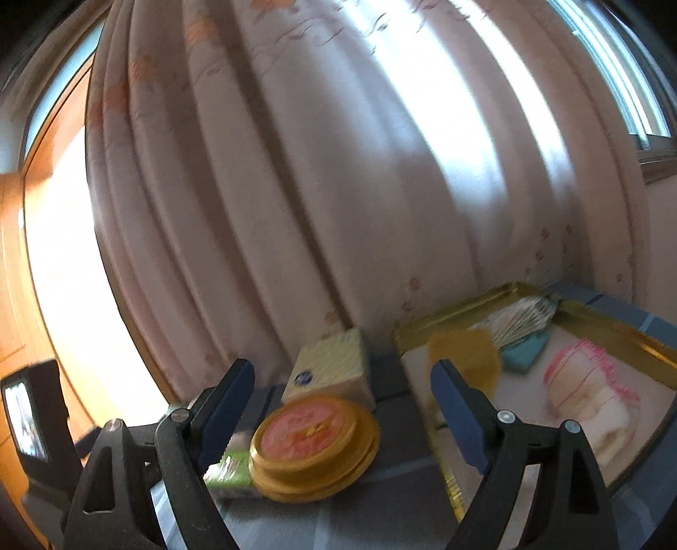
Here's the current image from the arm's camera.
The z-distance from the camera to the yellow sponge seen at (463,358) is 18 centimeters.
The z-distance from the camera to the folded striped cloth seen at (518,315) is 24 centimeters.
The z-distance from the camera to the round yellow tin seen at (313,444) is 17 centimeters.
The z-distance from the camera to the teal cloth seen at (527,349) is 21 centimeters.
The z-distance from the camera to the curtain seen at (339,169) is 31 centimeters.
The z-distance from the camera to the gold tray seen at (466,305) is 33 centimeters.
